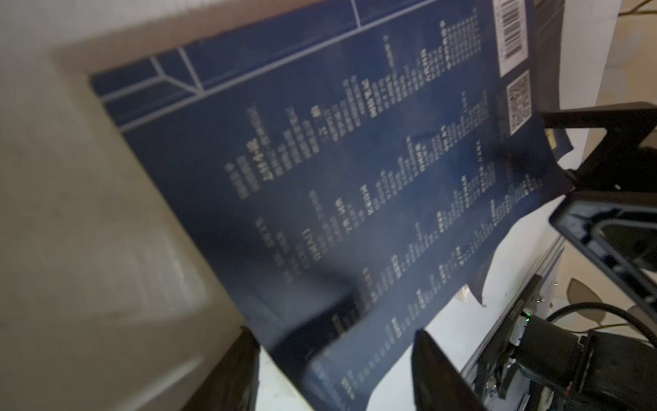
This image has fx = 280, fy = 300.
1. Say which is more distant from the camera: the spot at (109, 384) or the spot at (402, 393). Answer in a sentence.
When the spot at (109, 384) and the spot at (402, 393) are compared by camera distance, the farther is the spot at (402, 393).
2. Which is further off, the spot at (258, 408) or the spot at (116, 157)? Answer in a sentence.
Between the spot at (258, 408) and the spot at (116, 157), the greater distance from the camera belongs to the spot at (258, 408).
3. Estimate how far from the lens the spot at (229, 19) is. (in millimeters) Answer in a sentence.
From where the picture was taken, the spot at (229, 19) is about 61 millimeters away.
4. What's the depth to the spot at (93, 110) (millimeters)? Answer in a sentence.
The depth of the spot at (93, 110) is 55 millimeters.
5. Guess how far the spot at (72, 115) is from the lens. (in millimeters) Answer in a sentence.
The distance between the camera and the spot at (72, 115) comes out to 54 millimeters.
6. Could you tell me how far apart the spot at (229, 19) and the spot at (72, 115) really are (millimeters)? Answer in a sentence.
The distance from the spot at (229, 19) to the spot at (72, 115) is 36 millimeters.
